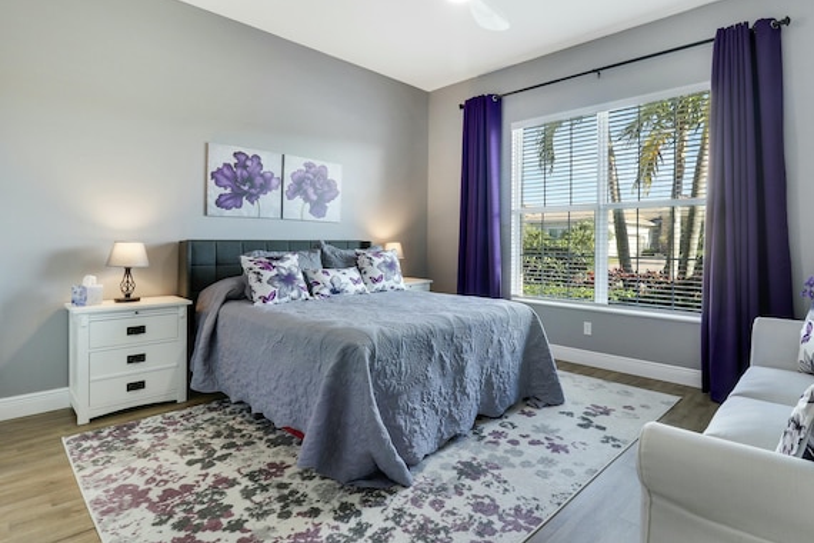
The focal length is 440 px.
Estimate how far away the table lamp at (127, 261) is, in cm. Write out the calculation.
Edges: (127, 241), (127, 302)
Real size ≈ 39.1 cm
Apparent size = 302 - 241 = 61 px
Depth = focal length × real size / apparent size = 440 × 39.1 / 61 = 282.0 cm
